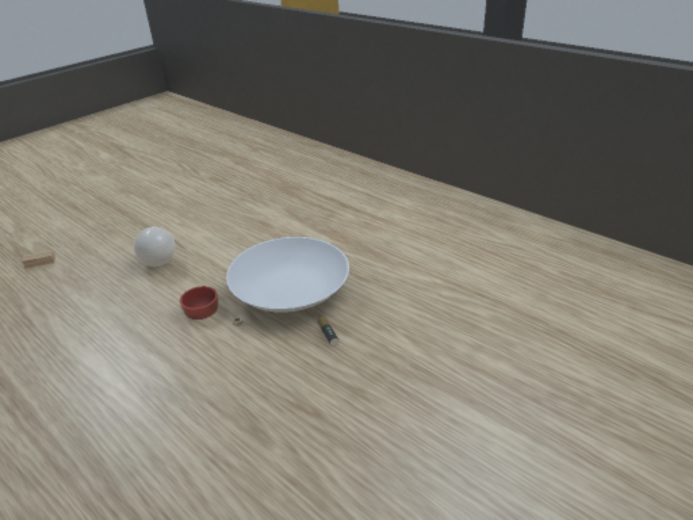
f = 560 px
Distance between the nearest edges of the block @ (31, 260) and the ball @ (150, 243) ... 15 cm
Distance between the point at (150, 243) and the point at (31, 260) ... 23 cm
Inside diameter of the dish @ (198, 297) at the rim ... 5 cm
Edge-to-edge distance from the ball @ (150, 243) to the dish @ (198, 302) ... 10 cm
